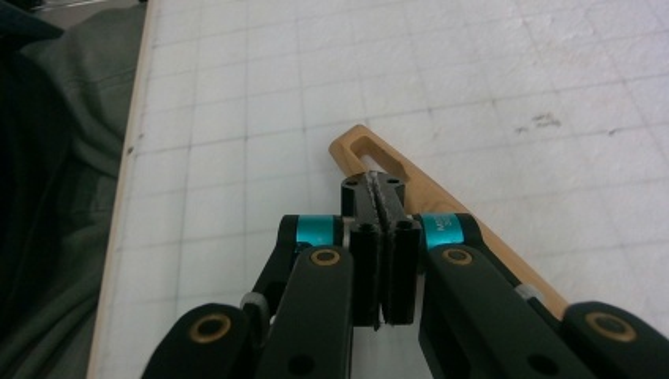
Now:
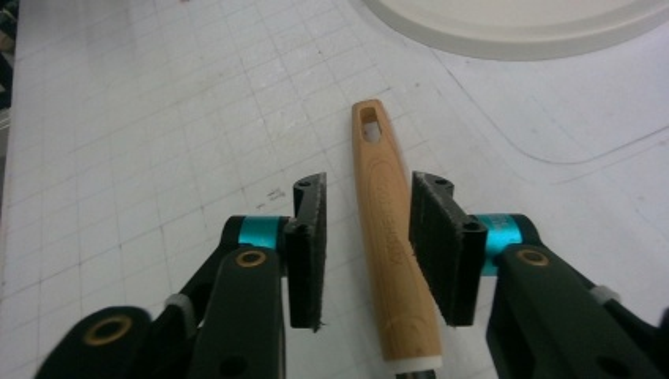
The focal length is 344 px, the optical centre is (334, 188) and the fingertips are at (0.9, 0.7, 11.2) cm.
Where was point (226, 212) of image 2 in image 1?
[467, 125]
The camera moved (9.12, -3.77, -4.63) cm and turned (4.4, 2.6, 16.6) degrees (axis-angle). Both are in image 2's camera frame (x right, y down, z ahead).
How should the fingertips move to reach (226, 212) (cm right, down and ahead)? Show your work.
Match in image 1: (467, 125)
Lens distortion: small
Without the rotation = (467, 125) rotated by (-4.4, -2.6, -16.6) degrees = (429, 120)
Shift in x = 429 - 226 = 203 px
Pixels from centre = 429 - 334 = 95 px
Depth = (focal length · move right - pixels from centre · move ahead) / shift = (344 · 9.12 - 95 · (-4.63)) / 203 = (3137.28 - (-439.85)) / 203 = 3577.13 / 203 = 17.6 cm
Right of the camera = (x - centre x) · depth / focal length = (226 - 334) · 17.6 / 344 = -5.5 cm
Down from the camera = (y - centre y) · depth / focal length = (212 - 188) · 17.6 / 344 = 1.2 cm
From the fingertips = (right, down, depth) - fingertips = (-5.5, 1.2, 17.6) - (0.9, 0.7, 11.2) = (-6.4, 0.5, 6.4) cm
Between the fingers? no
